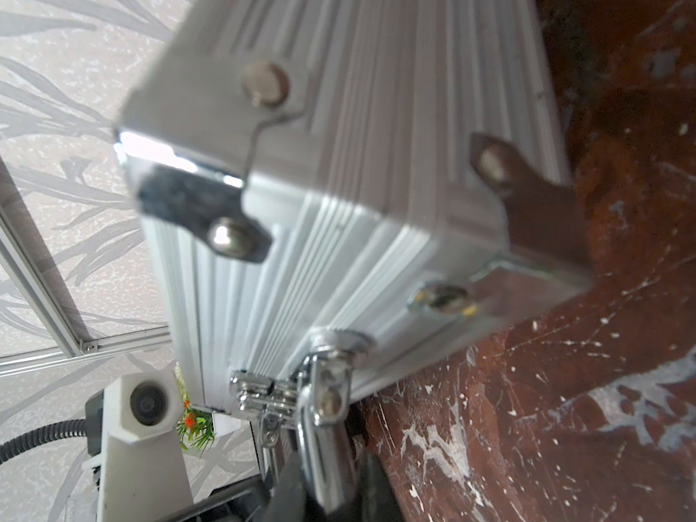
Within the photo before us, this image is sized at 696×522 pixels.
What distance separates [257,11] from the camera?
0.206 ft

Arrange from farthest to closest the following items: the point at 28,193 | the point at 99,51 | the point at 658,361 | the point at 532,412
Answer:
the point at 28,193
the point at 99,51
the point at 532,412
the point at 658,361

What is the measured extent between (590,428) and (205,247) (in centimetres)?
16.3

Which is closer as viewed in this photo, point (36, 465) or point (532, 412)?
point (532, 412)

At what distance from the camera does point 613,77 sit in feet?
0.42

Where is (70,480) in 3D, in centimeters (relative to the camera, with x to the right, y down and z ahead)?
(-56.3, 41.4, 73.6)

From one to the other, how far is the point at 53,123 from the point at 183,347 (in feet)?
1.77

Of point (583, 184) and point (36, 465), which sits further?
point (36, 465)

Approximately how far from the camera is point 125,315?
837 millimetres

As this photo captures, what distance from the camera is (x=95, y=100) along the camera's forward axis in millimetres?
467

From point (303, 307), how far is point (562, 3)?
0.14 metres

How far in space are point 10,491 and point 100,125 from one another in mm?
701

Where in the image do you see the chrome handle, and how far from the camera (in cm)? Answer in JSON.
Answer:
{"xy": [324, 414], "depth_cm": 7.8}

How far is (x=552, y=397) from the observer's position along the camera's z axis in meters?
0.17

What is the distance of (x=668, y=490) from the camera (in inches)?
5.14

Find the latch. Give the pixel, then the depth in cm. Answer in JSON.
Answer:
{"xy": [257, 389], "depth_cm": 11.3}

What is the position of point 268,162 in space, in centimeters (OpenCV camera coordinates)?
(-1.1, -1.3, 5.2)

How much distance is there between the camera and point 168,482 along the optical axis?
0.642ft

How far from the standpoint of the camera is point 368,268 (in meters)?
0.06
